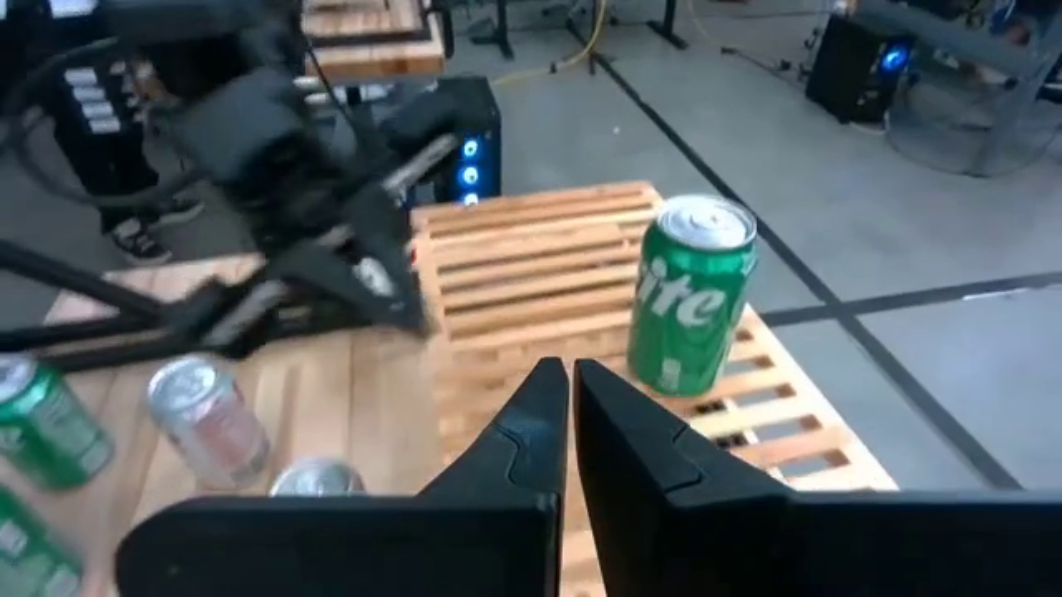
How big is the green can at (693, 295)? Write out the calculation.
True size ≈ 12.9 cm
Opposite edges: (679, 395), (707, 196)
Size in pixels = sqrt((707 - 679)^2 + (395 - 196)^2) = 201 px
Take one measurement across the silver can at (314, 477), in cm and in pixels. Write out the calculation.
True size ≈ 5.6 cm
Opposite edges: (277, 477), (360, 477)
Size in pixels = 360 - 277 = 83 px
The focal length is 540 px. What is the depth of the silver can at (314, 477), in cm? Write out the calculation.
Distance from the camera = focal length * true size / size in pixels = 540 * 5.6 / 83 = 36.4 cm
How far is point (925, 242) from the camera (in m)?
2.243
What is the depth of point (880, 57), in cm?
291.9
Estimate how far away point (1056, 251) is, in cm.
219.0
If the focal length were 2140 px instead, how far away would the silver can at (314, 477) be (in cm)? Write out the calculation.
Distance from the camera = focal length * true size / size in pixels = 2140 * 5.6 / 83 = 144.4 cm
